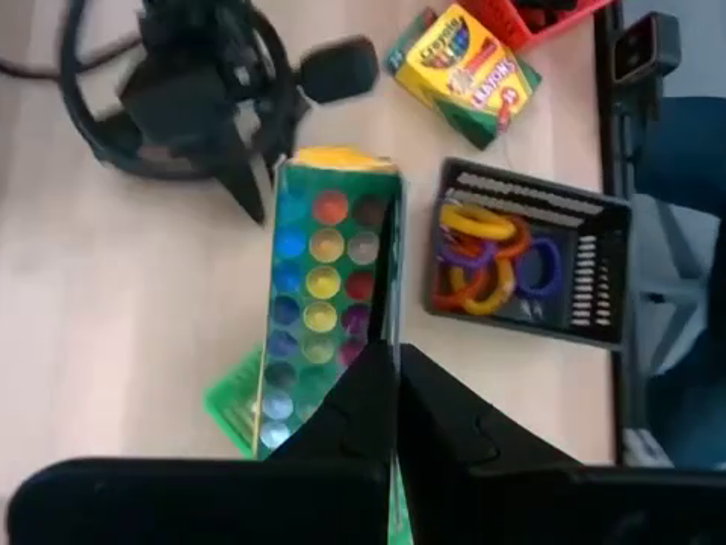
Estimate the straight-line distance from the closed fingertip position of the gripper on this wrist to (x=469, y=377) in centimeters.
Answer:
30.1

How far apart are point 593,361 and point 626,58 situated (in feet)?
0.886

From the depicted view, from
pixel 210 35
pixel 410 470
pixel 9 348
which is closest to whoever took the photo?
pixel 410 470

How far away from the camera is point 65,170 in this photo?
35.2 centimetres

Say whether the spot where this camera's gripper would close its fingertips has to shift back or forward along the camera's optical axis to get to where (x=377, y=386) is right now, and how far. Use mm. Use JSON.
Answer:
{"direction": "back", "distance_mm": 29}

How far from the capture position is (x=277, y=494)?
0.035m

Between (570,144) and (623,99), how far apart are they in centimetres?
6.6

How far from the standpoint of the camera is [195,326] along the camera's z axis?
354 millimetres

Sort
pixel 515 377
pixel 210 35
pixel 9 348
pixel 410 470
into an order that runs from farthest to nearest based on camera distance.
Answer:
pixel 515 377, pixel 9 348, pixel 210 35, pixel 410 470

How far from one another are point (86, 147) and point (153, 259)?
99 millimetres

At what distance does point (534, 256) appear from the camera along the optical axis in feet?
1.340

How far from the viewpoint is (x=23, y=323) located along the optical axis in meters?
0.329

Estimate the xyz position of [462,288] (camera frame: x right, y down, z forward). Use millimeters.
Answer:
(76, 12, 384)

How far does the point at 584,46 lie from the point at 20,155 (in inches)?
19.46

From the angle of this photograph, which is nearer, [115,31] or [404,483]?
[404,483]

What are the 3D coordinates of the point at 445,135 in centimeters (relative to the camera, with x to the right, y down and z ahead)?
(7.0, -11.7, 42.4)

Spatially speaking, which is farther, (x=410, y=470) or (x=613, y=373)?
(x=613, y=373)

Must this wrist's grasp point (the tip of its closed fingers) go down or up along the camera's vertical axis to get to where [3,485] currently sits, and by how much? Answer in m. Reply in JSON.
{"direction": "down", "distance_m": 0.121}

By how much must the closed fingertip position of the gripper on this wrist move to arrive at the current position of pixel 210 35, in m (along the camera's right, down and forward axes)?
(-0.080, -0.137, 0.129)

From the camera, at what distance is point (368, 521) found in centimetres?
3.6

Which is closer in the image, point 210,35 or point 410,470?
point 410,470

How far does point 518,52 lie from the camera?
427 mm

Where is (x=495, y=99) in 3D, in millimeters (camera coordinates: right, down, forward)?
(108, -142, 409)

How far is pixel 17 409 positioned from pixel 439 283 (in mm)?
316

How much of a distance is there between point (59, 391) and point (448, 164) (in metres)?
0.318

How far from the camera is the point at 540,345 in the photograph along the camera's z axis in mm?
411

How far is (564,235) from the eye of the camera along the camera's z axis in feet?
1.366
